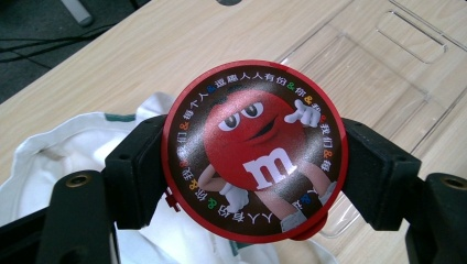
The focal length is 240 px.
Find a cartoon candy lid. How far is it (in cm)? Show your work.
Pixel: (254, 140)
Edges: (162, 151), (346, 151)
Apparent size = 346 - 162 = 184 px
Actual size ≈ 6.4 cm
Distance = focal length · actual size / apparent size = 240 · 6.4 / 184 = 8.3 cm
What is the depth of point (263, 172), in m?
0.081
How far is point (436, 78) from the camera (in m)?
0.333
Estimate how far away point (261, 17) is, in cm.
37.7
